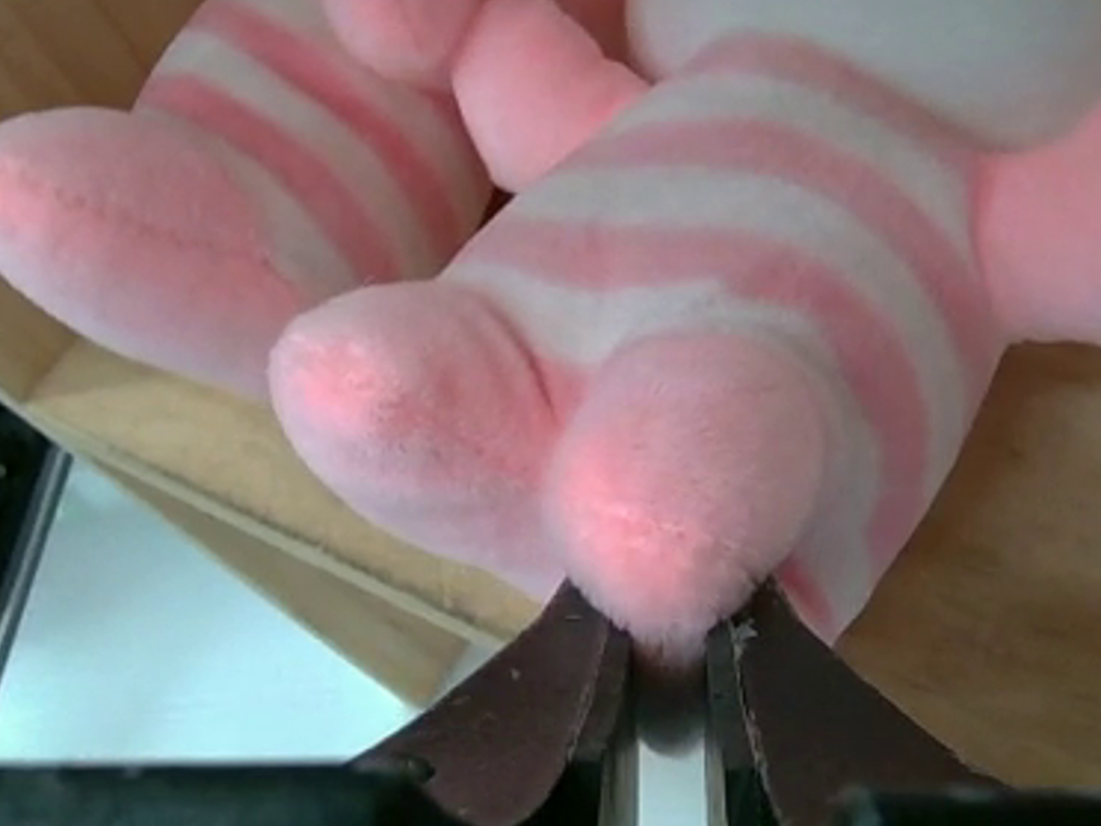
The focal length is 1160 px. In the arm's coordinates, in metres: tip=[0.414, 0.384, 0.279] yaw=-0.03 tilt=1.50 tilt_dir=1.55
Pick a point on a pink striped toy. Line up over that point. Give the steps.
Pink striped toy: pixel (945, 113)
Where the gripper would land: (678, 549)
Gap right in the picture ≈ 0.041 m
Gap up in the picture ≈ 0.054 m
Picture right, in the arm's axes = (cos(yaw), sin(yaw)) = (cos(-0.03), sin(-0.03)) = (1.000, -0.030)
Picture up, in the arm's axes = (-sin(yaw), cos(yaw)) = (0.030, 1.000)
Move = gap right × picture right + gap up × picture up = 0.041 × (1.000, -0.030) + 0.054 × (0.030, 1.000) = (0.043, 0.053) m
Target = tip + move = (0.414, 0.384) + (0.043, 0.053) = (0.457, 0.437) m
Length of the move = √(0.043² + 0.053²) = 0.068 m
Lined up to begin with (within 0.02 m)? 0.068 ≥ 0.02, so no
